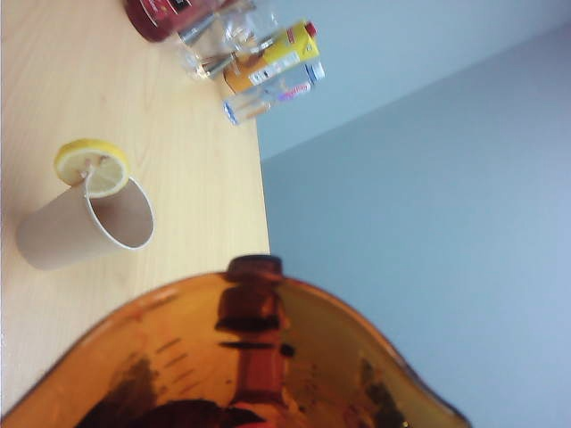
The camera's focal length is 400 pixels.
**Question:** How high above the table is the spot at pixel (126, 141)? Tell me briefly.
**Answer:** Measured up from the table, the spot at pixel (126, 141) is at 0 millimeters.

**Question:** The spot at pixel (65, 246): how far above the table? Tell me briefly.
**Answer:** The spot at pixel (65, 246) is 48 millimeters above the table.

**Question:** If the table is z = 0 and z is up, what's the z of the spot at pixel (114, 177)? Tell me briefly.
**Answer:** Relative to the table, the height of the spot at pixel (114, 177) is 102 millimeters.

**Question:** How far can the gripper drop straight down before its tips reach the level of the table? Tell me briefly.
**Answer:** To bring its tips level with the table, the hand must descend 270 millimeters.

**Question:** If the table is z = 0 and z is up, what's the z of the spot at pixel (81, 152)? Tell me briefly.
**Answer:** Relative to the table, the height of the spot at pixel (81, 152) is 102 millimeters.

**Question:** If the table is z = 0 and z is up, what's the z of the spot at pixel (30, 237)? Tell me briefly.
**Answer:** Measured up from the table, the spot at pixel (30, 237) is at 18 millimeters.

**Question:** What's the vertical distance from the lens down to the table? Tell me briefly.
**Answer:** The lens's height over the table is 318 millimeters.

